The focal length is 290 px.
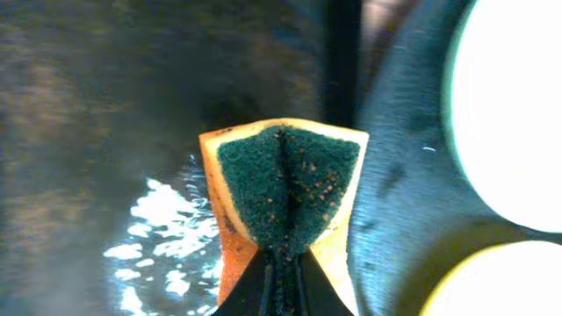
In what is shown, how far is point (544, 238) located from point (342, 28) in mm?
225

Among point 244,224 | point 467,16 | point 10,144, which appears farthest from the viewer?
point 467,16

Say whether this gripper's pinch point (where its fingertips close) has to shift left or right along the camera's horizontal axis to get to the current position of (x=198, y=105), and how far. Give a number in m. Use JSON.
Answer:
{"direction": "left", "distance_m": 0.043}

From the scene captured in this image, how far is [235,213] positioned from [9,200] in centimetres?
12.8

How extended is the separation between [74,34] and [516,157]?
273 millimetres

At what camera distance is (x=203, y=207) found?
15.7cm

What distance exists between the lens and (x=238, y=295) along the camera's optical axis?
0.061 meters

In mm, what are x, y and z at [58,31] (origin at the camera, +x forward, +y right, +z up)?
(129, -103, 58)

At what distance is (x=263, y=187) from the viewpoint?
3.33 inches

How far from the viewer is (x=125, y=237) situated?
0.150 meters

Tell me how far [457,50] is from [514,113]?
6.7cm

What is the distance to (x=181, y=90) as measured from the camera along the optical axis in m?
0.145

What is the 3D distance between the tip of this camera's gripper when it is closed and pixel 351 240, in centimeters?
9.9

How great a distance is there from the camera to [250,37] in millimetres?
148

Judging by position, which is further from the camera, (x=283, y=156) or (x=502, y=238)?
(x=502, y=238)

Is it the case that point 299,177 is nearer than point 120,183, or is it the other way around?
point 299,177

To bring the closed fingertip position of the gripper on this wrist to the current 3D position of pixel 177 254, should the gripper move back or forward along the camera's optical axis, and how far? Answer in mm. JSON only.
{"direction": "forward", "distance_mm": 63}

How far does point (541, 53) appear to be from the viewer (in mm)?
186

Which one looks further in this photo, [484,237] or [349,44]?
[484,237]

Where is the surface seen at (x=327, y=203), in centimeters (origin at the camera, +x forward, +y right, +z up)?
(8.5, 1.3, -1.3)

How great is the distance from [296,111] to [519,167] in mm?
165

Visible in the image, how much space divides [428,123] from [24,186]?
22.5cm

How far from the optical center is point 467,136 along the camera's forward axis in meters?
0.181

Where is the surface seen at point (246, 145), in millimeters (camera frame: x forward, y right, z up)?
(87, -11, 4)

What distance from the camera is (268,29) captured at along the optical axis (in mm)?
150

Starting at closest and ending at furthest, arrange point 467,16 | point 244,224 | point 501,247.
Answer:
1. point 244,224
2. point 467,16
3. point 501,247

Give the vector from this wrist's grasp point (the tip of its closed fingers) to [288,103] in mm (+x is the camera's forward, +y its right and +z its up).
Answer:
(63, 4, 64)
